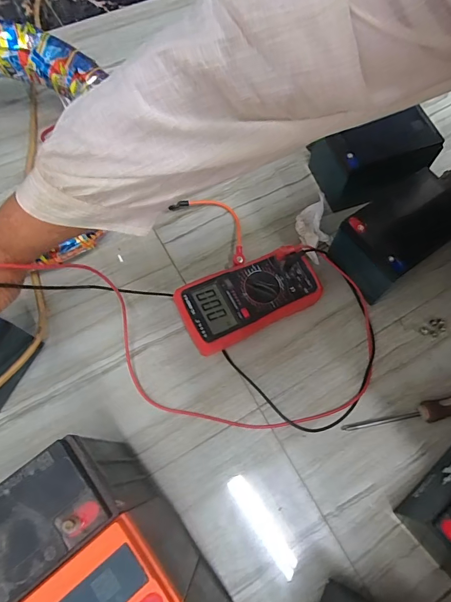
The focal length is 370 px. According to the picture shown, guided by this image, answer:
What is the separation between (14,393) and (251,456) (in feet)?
1.043

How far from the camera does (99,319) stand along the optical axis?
547 mm

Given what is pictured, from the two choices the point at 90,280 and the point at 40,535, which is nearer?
the point at 40,535

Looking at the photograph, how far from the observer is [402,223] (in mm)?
529

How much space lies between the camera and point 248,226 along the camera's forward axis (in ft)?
1.924

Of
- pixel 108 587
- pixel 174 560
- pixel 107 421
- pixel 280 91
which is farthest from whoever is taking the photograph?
pixel 107 421

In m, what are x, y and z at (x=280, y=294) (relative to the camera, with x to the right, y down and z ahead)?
(0.076, -0.009, 0.497)

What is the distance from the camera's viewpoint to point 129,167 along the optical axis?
24.4 centimetres

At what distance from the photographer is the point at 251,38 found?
19.0 cm

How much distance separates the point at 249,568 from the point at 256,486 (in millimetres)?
83

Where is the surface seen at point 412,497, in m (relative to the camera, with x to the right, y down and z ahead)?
(0.221, 0.229, 0.425)

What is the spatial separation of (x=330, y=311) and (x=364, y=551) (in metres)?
0.296

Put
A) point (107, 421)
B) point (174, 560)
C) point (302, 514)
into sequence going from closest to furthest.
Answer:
point (174, 560), point (302, 514), point (107, 421)

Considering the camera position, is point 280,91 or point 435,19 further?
point 280,91

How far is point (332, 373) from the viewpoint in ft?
1.648

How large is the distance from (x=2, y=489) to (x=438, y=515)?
0.389m

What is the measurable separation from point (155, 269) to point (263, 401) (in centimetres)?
24.9

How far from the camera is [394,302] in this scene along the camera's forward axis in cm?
53.5

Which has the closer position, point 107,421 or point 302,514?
point 302,514

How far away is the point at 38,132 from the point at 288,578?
75.9 cm

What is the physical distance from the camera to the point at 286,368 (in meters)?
0.507

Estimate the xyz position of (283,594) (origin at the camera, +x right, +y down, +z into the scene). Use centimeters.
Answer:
(6.7, 32.5, 41.4)

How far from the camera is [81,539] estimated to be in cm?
28.6
